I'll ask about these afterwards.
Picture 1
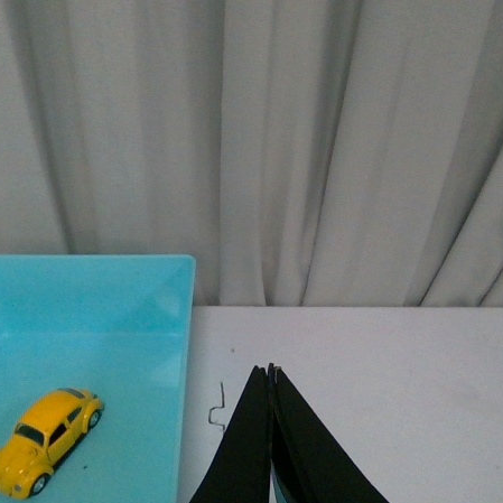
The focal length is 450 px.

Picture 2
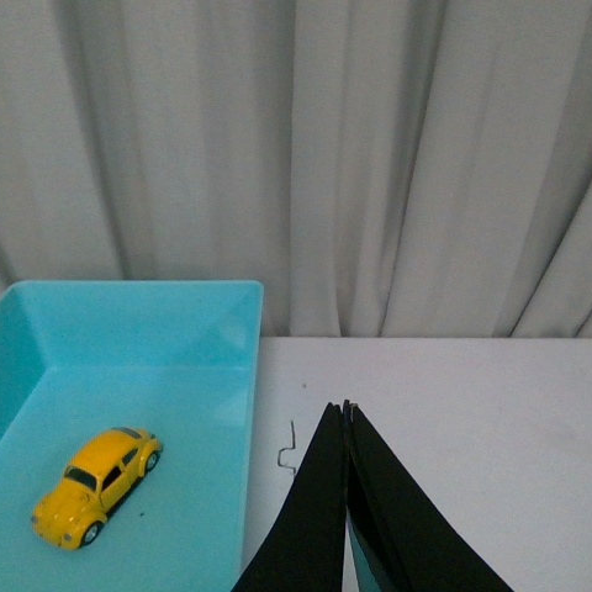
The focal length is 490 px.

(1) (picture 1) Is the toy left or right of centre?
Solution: left
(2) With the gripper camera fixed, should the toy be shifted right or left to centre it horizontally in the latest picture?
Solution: right
